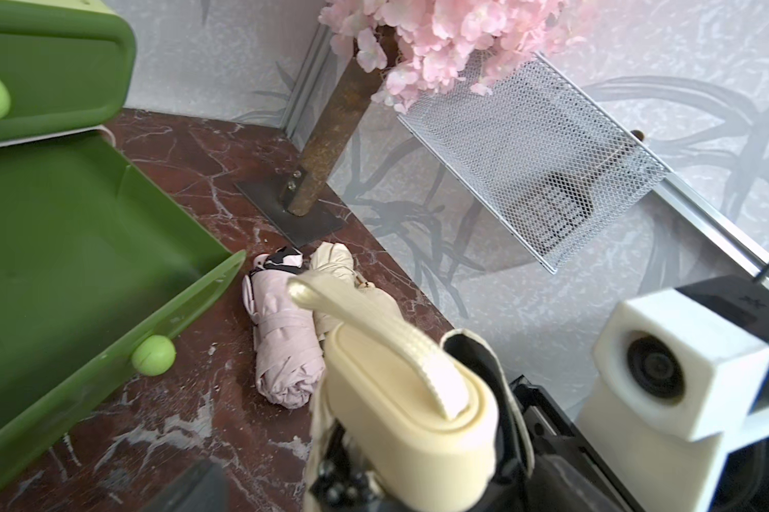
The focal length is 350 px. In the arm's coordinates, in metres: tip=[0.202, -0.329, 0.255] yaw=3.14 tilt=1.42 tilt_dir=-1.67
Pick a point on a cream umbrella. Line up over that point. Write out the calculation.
Cream umbrella: pixel (405, 401)
Spot straight below the gripper: (377, 476)
Error right in the picture ≈ -0.011 m, ignoring height (the point only appears right of the landing spot because of the viewpoint)
Error up in the picture ≈ 0.001 m
Picture right, in the arm's axes = (cos(yaw), sin(yaw)) = (cos(3.14), sin(3.14)) = (-1.000, 0.002)
Picture up, in the arm's axes = (-sin(yaw), cos(yaw)) = (-0.002, -1.000)
Move = error right · picture right + error up · picture up = -0.011 · (-1.000, 0.002) + 0.001 · (-0.002, -1.000) = (0.011, -0.001) m
Target = tip + move = (0.202, -0.329) + (0.011, -0.001) = (0.213, -0.330) m
Distance to move = √(0.011² + (-0.001)²) = 0.011 m
Lined up before moving (within 0.02 m)? 0.011 < 0.02, so yes
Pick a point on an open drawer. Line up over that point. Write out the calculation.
Open drawer: pixel (17, 273)
Spot straight below the gripper: (377, 476)
Error right in the picture ≈ -0.182 m
Error up in the picture ≈ 0.145 m
Picture right, in the arm's axes = (cos(yaw), sin(yaw)) = (cos(3.14), sin(3.14)) = (-1.000, 0.002)
Picture up, in the arm's axes = (-sin(yaw), cos(yaw)) = (-0.002, -1.000)
Move = error right · picture right + error up · picture up = -0.182 · (-1.000, 0.002) + 0.145 · (-0.002, -1.000) = (0.182, -0.145) m
Target = tip + move = (0.202, -0.329) + (0.182, -0.145) = (0.384, -0.474) m
Distance to move = √(0.182² + (-0.145)²) = 0.233 m
Lined up before moving (within 0.02 m)? 0.233 ≥ 0.02, so no
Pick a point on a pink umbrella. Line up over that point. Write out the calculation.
Pink umbrella: pixel (283, 342)
Spot straight below the gripper: (377, 476)
Error right in the picture ≈ 0.009 m, ignoring height (the point only appears left of the landing spot because of the viewpoint)
Error up in the picture ≈ 0.199 m
Picture right, in the arm's axes = (cos(yaw), sin(yaw)) = (cos(3.14), sin(3.14)) = (-1.000, 0.002)
Picture up, in the arm's axes = (-sin(yaw), cos(yaw)) = (-0.002, -1.000)
Move = error right · picture right + error up · picture up = 0.009 · (-1.000, 0.002) + 0.199 · (-0.002, -1.000) = (-0.009, -0.199) m
Target = tip + move = (0.202, -0.329) + (-0.009, -0.199) = (0.193, -0.528) m
Distance to move = √((-0.009)² + (-0.199)²) = 0.199 m
Lined up before moving (within 0.02 m)? 0.199 ≥ 0.02, so no
